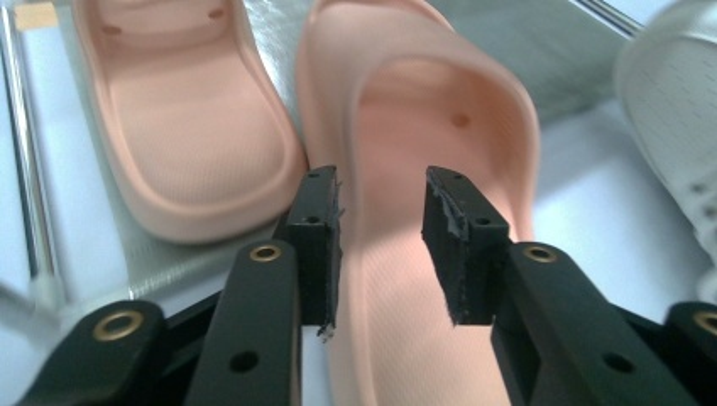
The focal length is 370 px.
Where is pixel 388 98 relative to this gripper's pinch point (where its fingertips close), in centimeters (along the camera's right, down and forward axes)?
(0.6, -5.8, 8.7)

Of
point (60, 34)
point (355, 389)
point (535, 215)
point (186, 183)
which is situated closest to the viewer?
point (355, 389)

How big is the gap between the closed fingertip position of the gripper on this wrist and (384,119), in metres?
0.101

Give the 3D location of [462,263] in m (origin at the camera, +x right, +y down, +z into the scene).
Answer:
(0.024, 0.014, 0.084)

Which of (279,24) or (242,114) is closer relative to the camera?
(242,114)

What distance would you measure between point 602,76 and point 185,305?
0.331m

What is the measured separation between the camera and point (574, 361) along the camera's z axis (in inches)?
1.98

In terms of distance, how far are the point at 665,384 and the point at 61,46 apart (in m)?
0.330

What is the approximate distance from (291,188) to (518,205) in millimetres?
120

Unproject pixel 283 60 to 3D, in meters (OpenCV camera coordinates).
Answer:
(-0.053, -0.101, 0.258)

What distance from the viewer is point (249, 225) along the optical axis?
0.542 feet

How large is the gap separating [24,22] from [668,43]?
391mm

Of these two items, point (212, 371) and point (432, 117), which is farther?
point (432, 117)

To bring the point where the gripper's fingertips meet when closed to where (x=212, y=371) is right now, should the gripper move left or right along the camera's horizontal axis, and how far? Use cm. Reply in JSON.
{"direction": "left", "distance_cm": 2.9}

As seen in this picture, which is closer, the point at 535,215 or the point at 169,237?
the point at 169,237

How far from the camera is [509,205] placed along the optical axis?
0.198 metres

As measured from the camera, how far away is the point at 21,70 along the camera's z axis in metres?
0.223

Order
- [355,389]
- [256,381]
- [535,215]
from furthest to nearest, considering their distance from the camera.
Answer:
[535,215], [355,389], [256,381]

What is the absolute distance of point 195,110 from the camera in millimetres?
180

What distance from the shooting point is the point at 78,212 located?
17.8 cm

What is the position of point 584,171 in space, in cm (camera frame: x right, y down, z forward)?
(14.5, -2.0, 23.4)

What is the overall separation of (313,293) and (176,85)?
162mm

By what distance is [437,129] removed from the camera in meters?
0.203

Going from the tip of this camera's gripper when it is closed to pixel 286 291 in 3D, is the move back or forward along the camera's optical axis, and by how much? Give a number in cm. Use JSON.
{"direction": "back", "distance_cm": 4.8}

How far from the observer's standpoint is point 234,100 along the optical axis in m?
0.189

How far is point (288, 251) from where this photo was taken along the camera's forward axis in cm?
7.6

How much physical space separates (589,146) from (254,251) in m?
0.252
